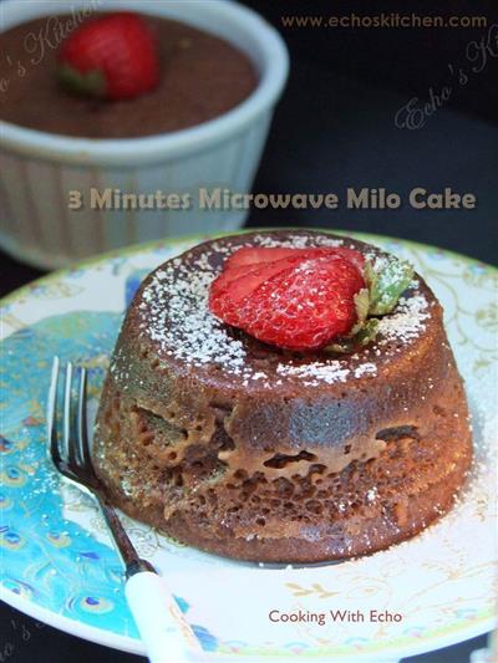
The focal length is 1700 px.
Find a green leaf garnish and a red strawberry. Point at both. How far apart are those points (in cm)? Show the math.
Green leaf garnish: at (386, 282), depth ≈ 36.9 cm
Red strawberry: at (293, 301), depth ≈ 35.8 cm
Offset in the image plane ≈ 2.1 cm
Depth offset = 36.9 - 35.8 = 1.1 cm
Total distance = √(offset in the image plane² + depth offset²) = √(2.1² + 1.1²) = 2.4 cm
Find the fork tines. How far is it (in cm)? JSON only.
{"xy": [71, 426], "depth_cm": 39.8}
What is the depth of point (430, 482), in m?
0.37
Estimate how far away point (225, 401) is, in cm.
35.7
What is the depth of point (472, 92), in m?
0.53
